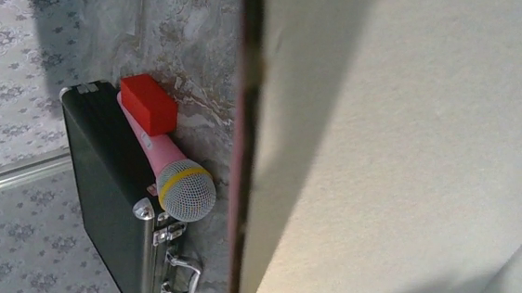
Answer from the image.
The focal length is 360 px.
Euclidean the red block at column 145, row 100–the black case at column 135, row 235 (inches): 5.4
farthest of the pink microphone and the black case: black case
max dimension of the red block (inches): 2.7
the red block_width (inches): 1.5
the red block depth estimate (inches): 13.1
